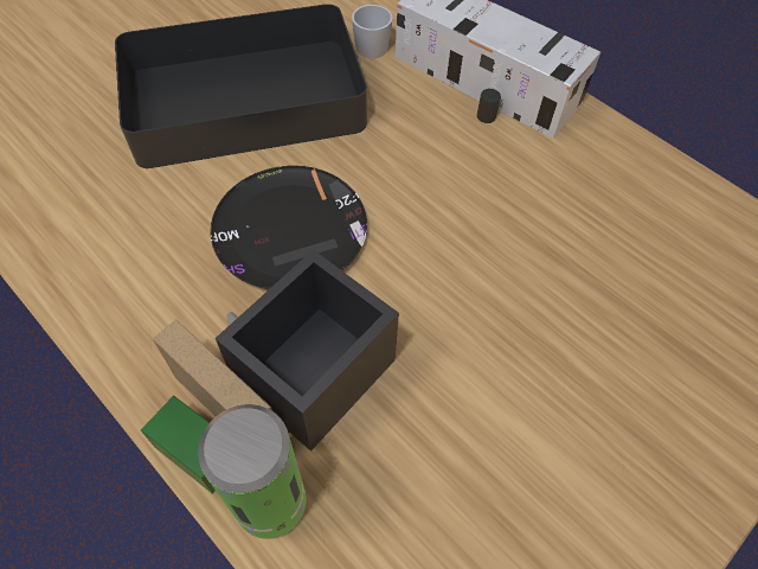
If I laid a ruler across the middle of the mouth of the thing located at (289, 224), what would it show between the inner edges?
Approximately 144 millimetres.
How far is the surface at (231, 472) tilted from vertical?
Approximately 90°.
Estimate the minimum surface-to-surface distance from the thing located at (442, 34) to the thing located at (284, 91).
Approximately 56 millimetres.
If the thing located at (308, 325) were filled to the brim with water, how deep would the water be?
Approximately 73 millimetres.
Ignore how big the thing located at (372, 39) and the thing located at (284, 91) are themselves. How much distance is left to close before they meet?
Approximately 11 millimetres.
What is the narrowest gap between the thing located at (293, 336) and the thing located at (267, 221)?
Approximately 11 millimetres.
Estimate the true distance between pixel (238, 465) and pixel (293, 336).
Approximately 195 millimetres.
